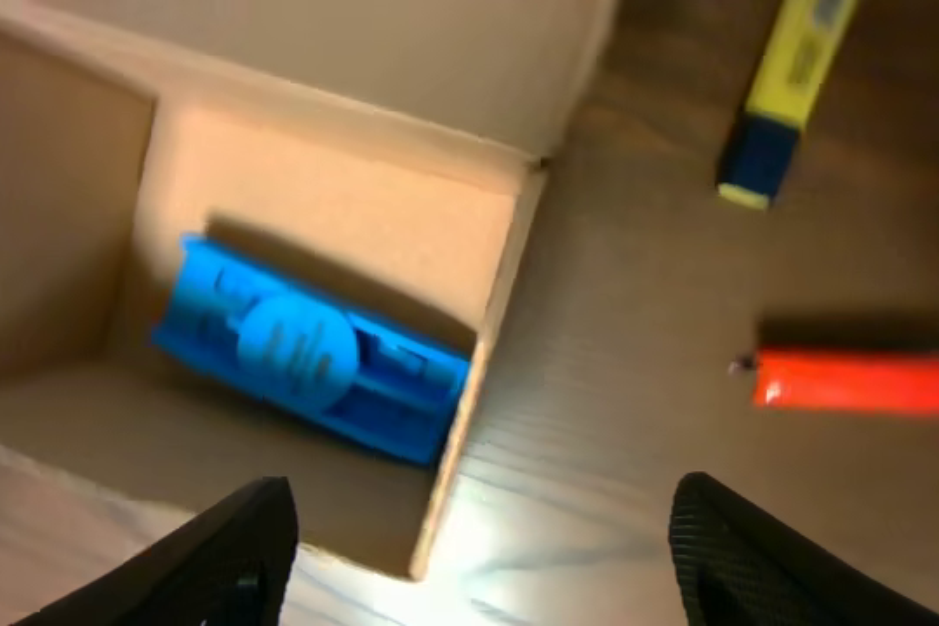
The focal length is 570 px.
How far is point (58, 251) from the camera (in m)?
0.229
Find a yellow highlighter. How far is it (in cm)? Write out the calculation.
Pixel: (792, 63)
Edge pixels: (753, 83), (810, 107)
Size in pixels = sqrt((810 - 753)**2 + (107 - 83)**2) = 62 px
Physical size ~ 2.5 cm
Distance from the camera = focal length * physical size / size in pixels = 570 * 2.5 / 62 = 23.0 cm
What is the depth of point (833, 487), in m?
0.260
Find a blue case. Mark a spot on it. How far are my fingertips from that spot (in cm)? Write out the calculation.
Where the fingertips would meet: pixel (478, 517), depth ~ 9.5 cm
Blue case: pixel (308, 353), depth ~ 24.3 cm
Ahead = object depth - fingertip depth = 24.3 - 9.5 = 14.8 cm
Right of the fingertips ~ -7.4 cm
Down from the fingertips ~ -1.6 cm
Total distance = sqrt(ahead**2 + right**2 + down**2) = sqrt(14.8**2 + (-7.4)**2 + (-1.6)**2) = 16.6 cm
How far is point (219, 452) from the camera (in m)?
0.221
